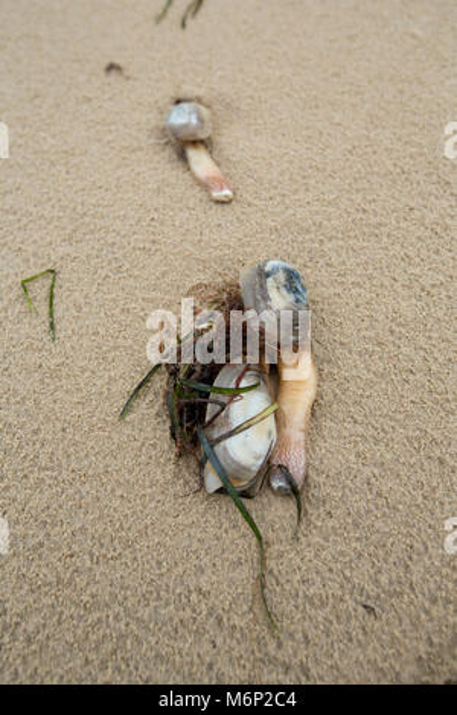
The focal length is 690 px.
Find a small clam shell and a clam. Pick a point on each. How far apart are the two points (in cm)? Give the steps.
Small clam shell: pixel (246, 443), depth ≈ 37.1 cm
Clam: pixel (291, 367), depth ≈ 39.8 cm
Offset in the image plane ≈ 4.9 cm
Depth offset = 39.8 - 37.1 = 2.7 cm
Total distance = √(offset in the image plane² + depth offset²) = √(4.9² + 2.7²) = 5.6 cm
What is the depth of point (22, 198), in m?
0.483
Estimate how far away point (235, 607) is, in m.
0.359
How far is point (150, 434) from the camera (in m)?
0.397
